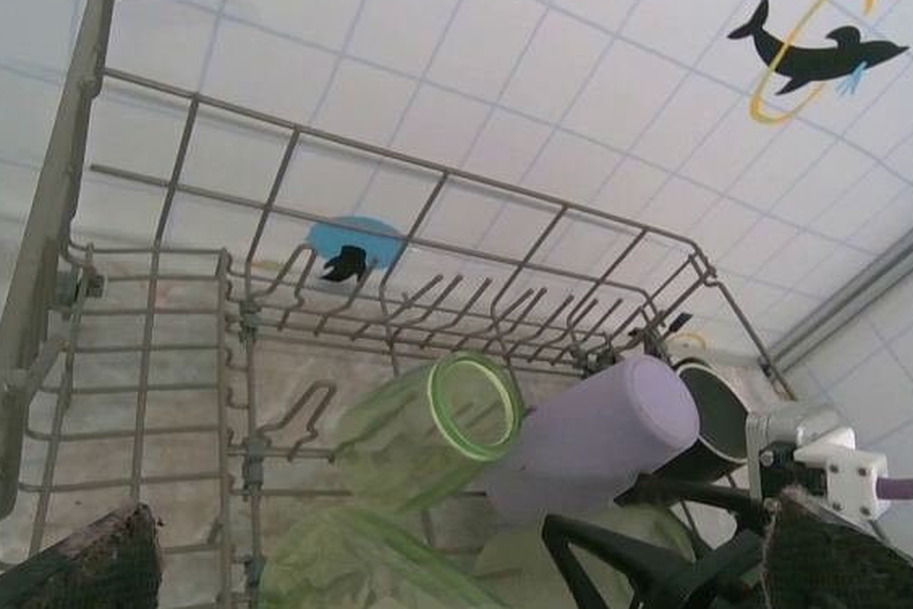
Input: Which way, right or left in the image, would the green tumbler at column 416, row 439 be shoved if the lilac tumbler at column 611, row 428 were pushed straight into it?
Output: Left.
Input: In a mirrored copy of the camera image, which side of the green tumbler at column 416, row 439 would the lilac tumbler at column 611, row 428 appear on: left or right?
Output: Left.
